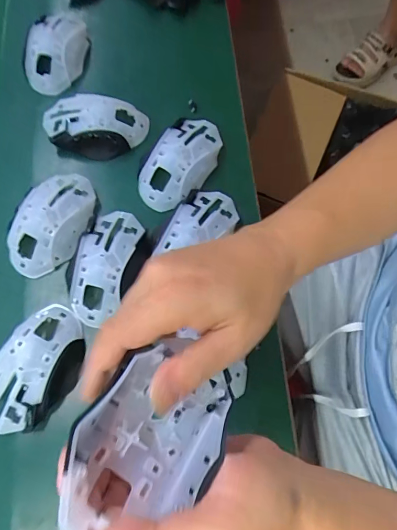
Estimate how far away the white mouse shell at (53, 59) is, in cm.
51.6
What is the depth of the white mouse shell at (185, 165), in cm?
43.4
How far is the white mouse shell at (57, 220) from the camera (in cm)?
41.4
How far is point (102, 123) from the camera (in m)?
0.433
